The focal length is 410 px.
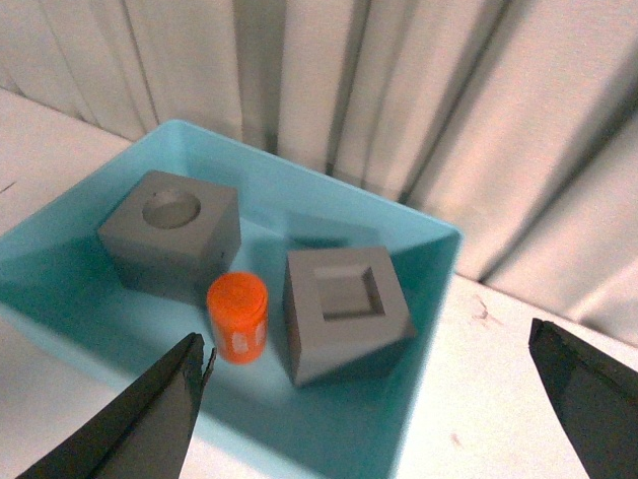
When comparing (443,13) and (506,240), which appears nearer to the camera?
(443,13)

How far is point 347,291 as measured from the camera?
13.30 inches

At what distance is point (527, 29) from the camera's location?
262 millimetres

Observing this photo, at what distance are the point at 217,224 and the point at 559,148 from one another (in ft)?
0.95

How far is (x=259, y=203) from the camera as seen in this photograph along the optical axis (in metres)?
0.45

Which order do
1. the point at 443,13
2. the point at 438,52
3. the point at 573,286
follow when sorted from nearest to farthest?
the point at 443,13 → the point at 438,52 → the point at 573,286

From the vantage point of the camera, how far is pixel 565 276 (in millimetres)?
395

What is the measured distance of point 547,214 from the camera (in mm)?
360

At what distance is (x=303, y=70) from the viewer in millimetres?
345

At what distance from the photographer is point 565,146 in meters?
0.32

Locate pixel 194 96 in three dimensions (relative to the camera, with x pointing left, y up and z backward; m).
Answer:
(0.134, 0.153, -0.433)

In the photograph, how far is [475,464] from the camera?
333mm

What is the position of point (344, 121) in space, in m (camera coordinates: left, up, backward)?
(-0.024, 0.111, -0.380)

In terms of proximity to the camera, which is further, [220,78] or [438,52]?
[220,78]

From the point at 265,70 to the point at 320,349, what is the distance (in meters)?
0.27

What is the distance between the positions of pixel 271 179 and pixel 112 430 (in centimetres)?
36.8

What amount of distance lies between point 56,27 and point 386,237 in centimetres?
44.1

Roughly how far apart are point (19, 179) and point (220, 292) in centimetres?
35.3

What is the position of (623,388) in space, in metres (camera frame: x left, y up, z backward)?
(-0.055, -0.027, -0.072)

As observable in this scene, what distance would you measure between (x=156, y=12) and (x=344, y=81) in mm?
186

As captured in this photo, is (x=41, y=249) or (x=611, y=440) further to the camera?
(x=41, y=249)

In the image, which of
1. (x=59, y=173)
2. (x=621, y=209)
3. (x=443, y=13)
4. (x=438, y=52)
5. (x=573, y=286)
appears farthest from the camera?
(x=59, y=173)

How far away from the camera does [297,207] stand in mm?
430
